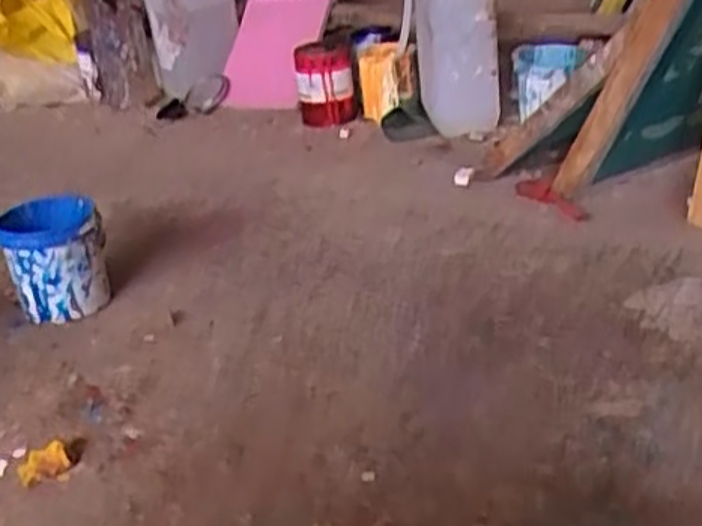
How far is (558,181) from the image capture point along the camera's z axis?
1.342 meters

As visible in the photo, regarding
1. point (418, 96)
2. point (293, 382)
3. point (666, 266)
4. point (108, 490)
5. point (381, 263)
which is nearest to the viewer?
point (108, 490)

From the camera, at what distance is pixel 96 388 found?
1008 millimetres

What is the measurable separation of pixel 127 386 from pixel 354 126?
79.8 cm

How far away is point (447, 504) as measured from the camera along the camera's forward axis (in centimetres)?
77.8

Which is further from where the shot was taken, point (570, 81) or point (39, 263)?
point (570, 81)

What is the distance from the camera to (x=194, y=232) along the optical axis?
1.419 meters

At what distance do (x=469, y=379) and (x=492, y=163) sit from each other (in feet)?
1.942

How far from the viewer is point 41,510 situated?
85.4 centimetres

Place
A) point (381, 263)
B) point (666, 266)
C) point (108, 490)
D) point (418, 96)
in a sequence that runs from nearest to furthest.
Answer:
point (108, 490) → point (666, 266) → point (381, 263) → point (418, 96)

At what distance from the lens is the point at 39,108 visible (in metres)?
2.076

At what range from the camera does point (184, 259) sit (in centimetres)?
131.3

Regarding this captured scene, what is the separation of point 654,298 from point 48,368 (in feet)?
2.307

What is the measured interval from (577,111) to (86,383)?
77.5cm

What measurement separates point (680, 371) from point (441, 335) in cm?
27.5

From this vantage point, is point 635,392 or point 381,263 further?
point 381,263

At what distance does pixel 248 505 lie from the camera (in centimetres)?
82.4

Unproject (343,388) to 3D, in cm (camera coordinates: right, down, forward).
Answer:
(-0.8, 13.1, 97.0)

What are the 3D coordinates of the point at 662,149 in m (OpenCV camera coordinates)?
(0.480, -0.175, 1.435)

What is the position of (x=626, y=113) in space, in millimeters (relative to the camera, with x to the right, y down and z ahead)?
(364, -198, 1232)

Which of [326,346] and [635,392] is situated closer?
[635,392]

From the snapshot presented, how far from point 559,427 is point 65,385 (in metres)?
0.530

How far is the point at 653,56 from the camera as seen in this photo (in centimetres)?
115.7
